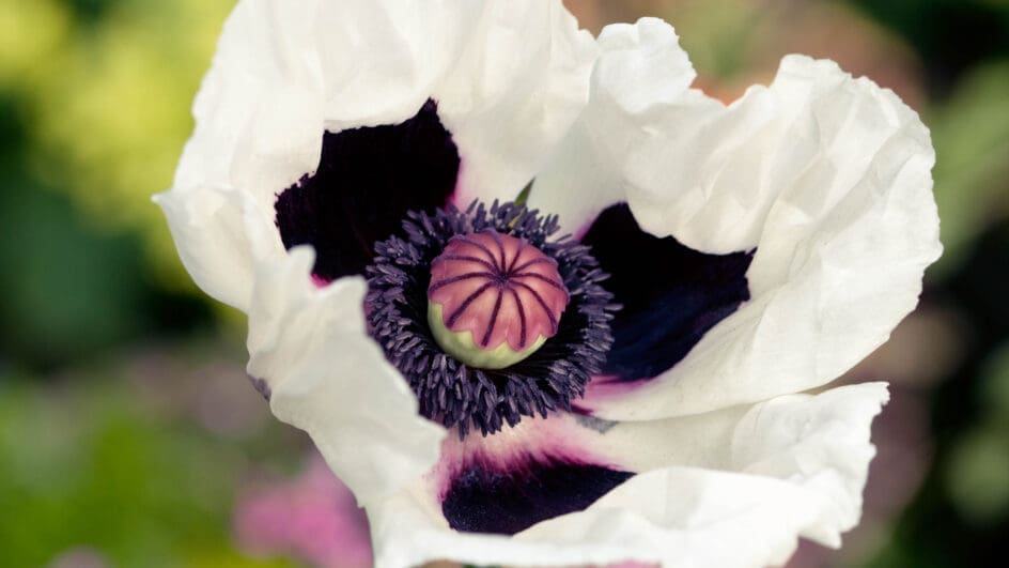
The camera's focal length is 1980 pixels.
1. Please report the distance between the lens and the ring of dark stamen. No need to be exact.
0.30 m
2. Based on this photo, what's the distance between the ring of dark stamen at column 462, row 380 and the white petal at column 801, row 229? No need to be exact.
0.06 m
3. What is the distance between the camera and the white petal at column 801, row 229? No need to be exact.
0.30 m
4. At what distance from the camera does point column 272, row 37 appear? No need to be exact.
0.27 m
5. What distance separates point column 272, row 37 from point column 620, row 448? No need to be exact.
0.08 m
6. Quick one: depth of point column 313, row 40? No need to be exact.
0.28 m
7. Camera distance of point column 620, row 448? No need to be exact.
0.30 m
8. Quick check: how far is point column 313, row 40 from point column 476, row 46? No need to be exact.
0.03 m
